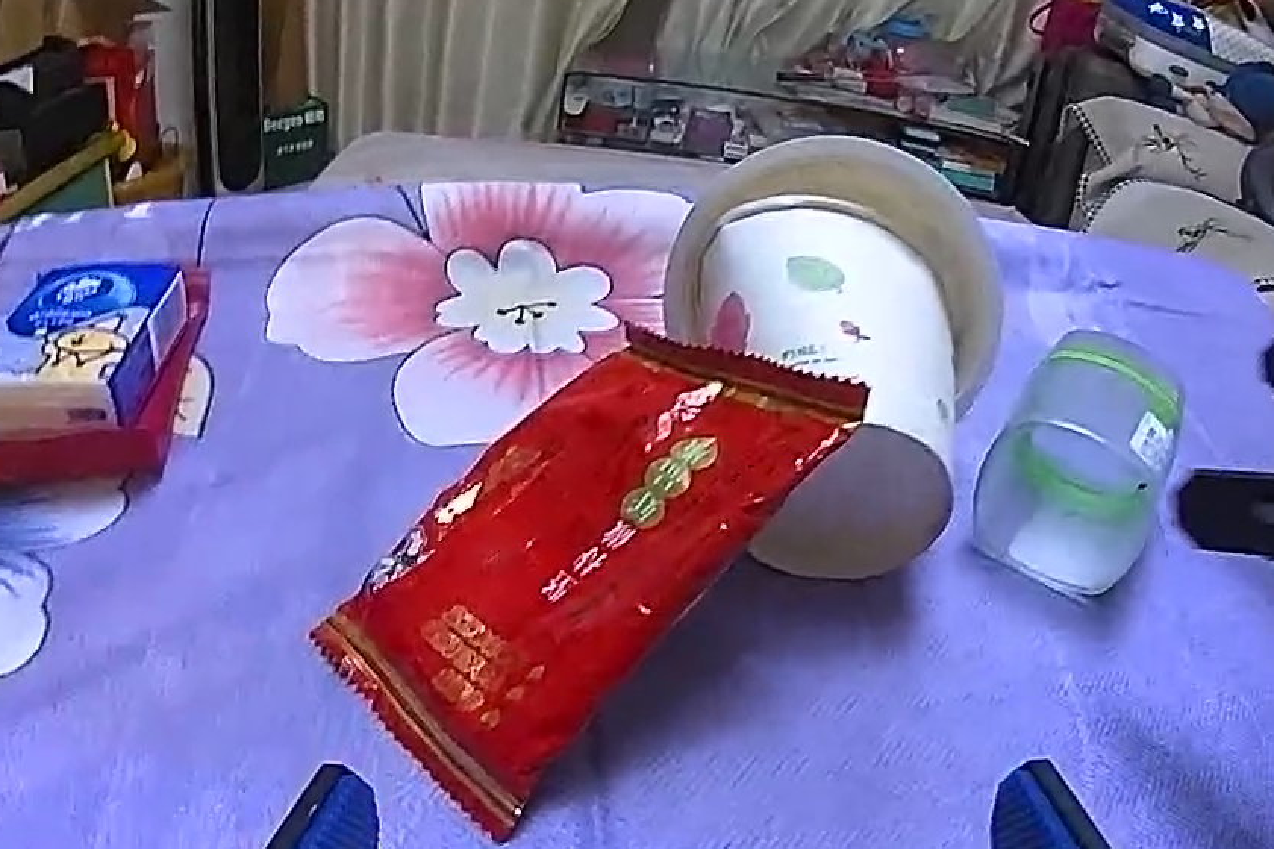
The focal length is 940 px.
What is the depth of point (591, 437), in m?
0.201
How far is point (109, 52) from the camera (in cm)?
155.1
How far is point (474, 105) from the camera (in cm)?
243.6
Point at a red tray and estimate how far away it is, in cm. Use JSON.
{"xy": [105, 451], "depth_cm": 21.1}
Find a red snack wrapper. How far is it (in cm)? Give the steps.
Position in the image: (602, 519)
Opposite edges: (403, 741), (732, 353)
Size in the image = √((732 - 403)² + (741 - 353)²) = 509 px
True size ≈ 10.5 cm
Depth = focal length × true size / size in the image = 940 × 10.5 / 509 = 19.4 cm
